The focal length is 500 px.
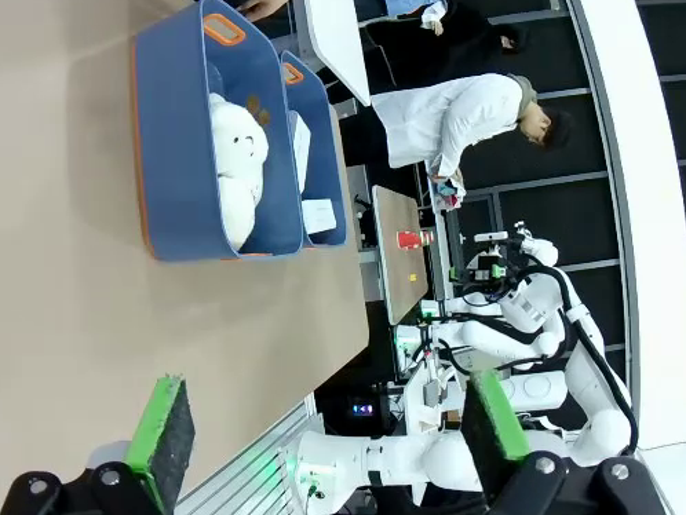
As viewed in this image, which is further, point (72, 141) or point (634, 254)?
point (634, 254)

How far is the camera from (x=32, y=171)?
33.5cm

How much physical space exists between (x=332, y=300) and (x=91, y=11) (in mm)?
705

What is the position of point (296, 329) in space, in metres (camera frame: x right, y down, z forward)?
(-0.074, 0.117, 0.800)

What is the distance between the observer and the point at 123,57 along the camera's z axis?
1.484ft

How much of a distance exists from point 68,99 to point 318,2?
1235 millimetres

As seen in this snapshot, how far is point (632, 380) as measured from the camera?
3982 mm

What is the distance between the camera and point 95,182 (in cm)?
40.7

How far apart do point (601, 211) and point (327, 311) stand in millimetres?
4126

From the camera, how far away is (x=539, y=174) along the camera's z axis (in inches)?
174.47

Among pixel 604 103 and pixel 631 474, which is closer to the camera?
pixel 631 474

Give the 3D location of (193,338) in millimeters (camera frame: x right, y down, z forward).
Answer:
(-163, 88, 525)

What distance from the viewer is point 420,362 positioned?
2404mm

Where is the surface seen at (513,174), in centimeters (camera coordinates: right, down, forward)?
(161.9, -78.8, 452.5)

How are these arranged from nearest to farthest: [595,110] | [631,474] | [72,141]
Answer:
1. [631,474]
2. [72,141]
3. [595,110]

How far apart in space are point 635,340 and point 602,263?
0.784 meters

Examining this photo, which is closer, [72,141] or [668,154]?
[72,141]

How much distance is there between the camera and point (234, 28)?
54.3 centimetres

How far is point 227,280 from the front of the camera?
2.015ft

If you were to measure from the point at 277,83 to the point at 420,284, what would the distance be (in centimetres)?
225.2

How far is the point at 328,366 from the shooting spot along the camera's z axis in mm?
916

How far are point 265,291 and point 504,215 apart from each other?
13.865ft

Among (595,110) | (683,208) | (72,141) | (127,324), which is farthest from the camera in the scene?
(595,110)
